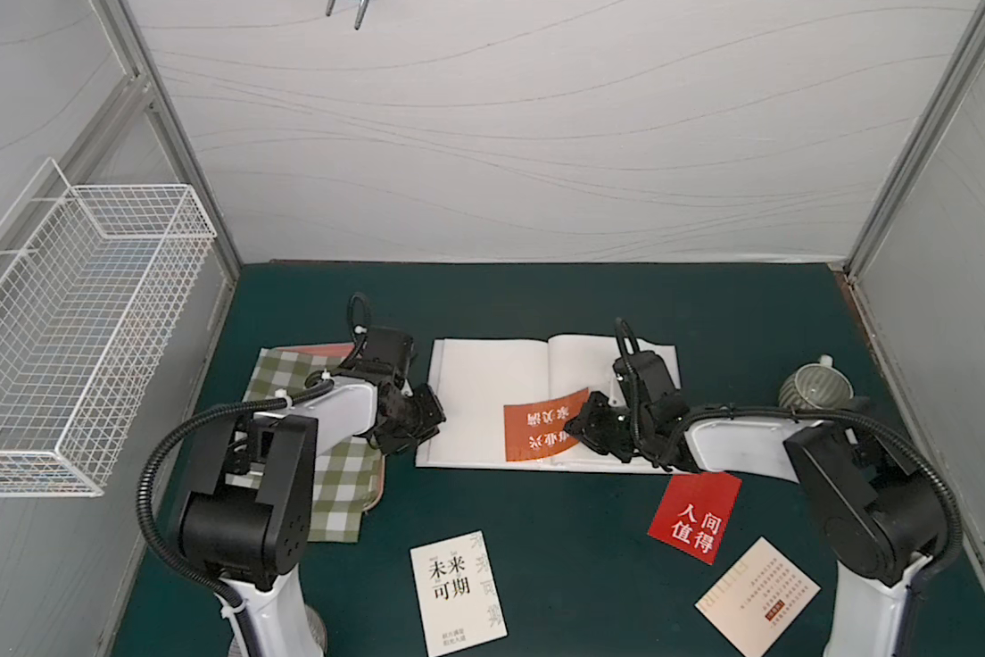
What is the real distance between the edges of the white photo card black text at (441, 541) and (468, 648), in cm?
13.9
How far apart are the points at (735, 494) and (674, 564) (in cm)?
14.6
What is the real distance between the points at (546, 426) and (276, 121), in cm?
63.6
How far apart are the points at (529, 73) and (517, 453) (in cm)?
56.6
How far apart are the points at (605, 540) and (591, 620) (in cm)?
11.1
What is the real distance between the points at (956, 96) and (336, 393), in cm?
97.5
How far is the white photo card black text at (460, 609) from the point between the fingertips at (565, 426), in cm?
29.5
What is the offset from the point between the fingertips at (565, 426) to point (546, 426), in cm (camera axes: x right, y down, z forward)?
-2.7, 0.3, 2.2
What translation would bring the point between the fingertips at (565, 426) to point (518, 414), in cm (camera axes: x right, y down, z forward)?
-7.0, -1.3, 3.3
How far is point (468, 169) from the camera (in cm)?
110.8
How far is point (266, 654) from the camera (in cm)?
58.8
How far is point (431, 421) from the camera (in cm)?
89.9
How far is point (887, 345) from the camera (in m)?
1.180
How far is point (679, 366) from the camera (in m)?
1.090
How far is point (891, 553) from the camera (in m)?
0.509
